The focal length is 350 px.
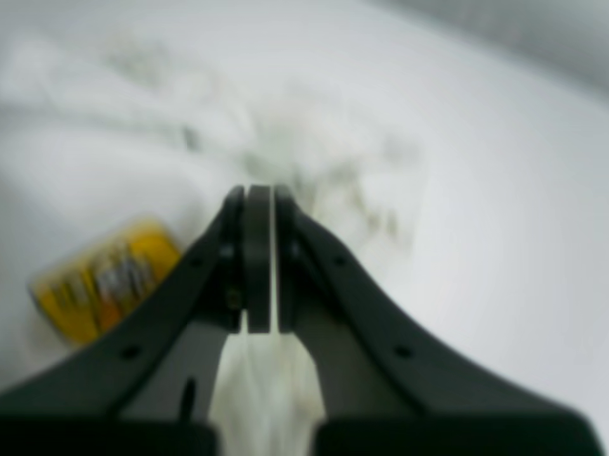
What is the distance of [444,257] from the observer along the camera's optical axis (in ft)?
0.859

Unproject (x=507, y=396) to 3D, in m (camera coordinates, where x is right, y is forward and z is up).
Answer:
(0.029, 0.053, -0.024)

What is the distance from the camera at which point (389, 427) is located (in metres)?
0.039

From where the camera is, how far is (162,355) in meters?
0.056

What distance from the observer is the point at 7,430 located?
3.4 cm

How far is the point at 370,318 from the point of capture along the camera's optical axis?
68 millimetres

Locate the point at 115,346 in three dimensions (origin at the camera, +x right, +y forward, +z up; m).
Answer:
(-0.032, 0.056, -0.020)

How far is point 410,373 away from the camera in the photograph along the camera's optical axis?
0.055 metres

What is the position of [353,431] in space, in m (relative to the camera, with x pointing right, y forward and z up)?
(0.005, 0.040, -0.023)

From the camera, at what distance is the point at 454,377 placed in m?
0.055

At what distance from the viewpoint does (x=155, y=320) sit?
6.3 cm

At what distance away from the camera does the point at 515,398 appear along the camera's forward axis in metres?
0.053
